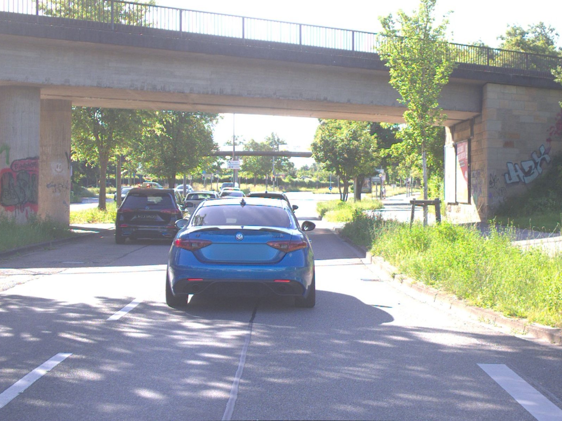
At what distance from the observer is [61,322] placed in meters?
13.3

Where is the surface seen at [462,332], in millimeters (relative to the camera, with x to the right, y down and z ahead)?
(2017, 1340, 13346)

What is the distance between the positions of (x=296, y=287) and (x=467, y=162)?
42119mm

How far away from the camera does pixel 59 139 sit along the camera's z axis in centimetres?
4119

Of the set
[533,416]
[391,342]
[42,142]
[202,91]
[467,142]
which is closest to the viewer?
[533,416]

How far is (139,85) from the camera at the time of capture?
37.0m

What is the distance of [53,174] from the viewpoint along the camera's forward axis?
41.2 m

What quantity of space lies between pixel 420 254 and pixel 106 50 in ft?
58.3

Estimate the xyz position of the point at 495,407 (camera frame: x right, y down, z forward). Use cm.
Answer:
(156, 142, 872)

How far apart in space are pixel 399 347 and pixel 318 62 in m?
29.2

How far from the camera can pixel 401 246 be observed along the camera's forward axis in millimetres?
23724

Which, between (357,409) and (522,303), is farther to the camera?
(522,303)

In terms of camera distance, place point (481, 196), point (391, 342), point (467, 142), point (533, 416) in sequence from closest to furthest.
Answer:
point (533, 416)
point (391, 342)
point (481, 196)
point (467, 142)

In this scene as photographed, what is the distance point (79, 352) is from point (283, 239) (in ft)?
12.4

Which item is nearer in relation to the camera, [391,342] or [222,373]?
[222,373]

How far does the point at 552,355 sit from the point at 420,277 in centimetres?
850

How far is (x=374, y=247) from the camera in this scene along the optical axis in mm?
29827

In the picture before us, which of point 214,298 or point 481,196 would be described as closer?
point 214,298

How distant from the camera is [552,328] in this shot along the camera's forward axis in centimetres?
1274

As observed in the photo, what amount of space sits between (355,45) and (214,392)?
33246mm

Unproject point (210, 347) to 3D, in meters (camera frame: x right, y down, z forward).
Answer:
(-0.67, 1.30, 11.49)

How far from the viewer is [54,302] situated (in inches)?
616

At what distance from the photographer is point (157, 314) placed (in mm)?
14438
